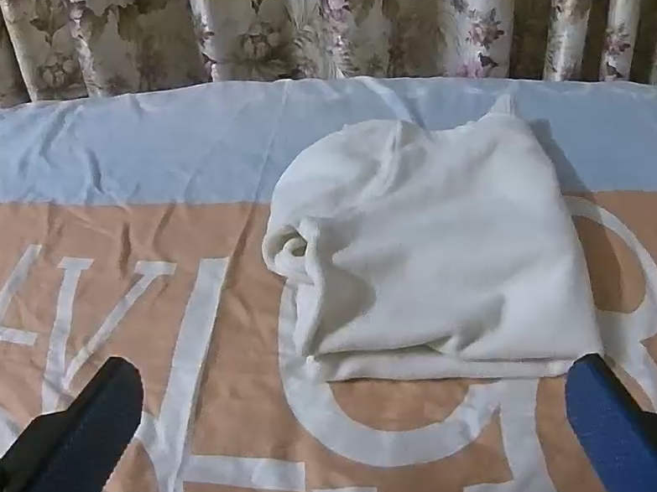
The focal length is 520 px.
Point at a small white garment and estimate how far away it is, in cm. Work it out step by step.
Location: (433, 257)
Edge pixels: (283, 280), (575, 226)
Apparent size = sqrt((575 - 283)^2 + (280 - 226)^2) = 297 px
Physical size ≈ 19.5 cm
Distance from the camera = focal length * physical size / apparent size = 520 * 19.5 / 297 = 34.1 cm
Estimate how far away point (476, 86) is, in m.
0.596
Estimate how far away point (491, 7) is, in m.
0.683
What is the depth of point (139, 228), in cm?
42.8
